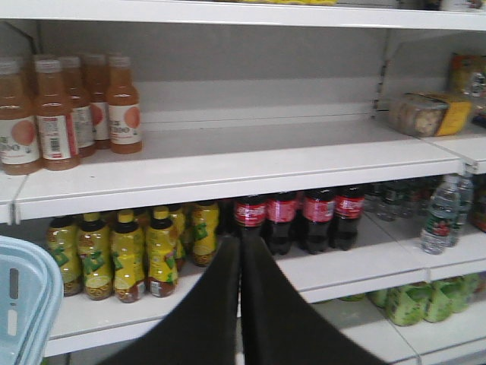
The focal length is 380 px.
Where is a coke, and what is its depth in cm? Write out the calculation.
Pixel: (343, 230)
Endpoints: (334, 214), (359, 219)
Apparent size = sqrt((359 - 334)**2 + (219 - 214)**2) = 25 px
True size ~ 6.6 cm
Distance = focal length * true size / apparent size = 380 * 6.6 / 25 = 100.3 cm
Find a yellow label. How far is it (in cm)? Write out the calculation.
Pixel: (162, 241)
Endpoints: (149, 255), (175, 253)
Apparent size = sqrt((175 - 149)**2 + (255 - 253)**2) = 26 px
True size ~ 5.3 cm
Distance = focal length * true size / apparent size = 380 * 5.3 / 26 = 77.5 cm
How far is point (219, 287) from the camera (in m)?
0.086
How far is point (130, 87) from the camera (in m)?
0.773
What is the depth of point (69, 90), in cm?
70.3
